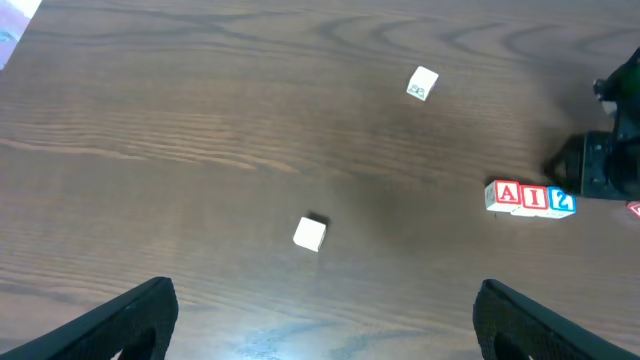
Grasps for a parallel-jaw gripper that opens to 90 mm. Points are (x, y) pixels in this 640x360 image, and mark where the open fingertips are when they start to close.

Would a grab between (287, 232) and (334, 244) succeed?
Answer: Yes

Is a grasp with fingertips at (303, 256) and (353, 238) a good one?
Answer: No

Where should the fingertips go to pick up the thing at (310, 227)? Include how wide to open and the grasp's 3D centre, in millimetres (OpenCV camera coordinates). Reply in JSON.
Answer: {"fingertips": [[291, 229], [330, 244]], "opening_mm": 52, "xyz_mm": [-15, 70, 404]}

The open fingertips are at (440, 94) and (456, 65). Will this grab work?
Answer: No

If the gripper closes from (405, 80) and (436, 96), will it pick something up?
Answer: Yes

